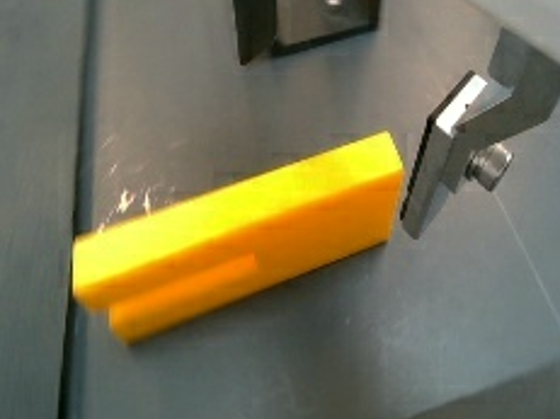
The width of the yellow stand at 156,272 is 50 millimeters.
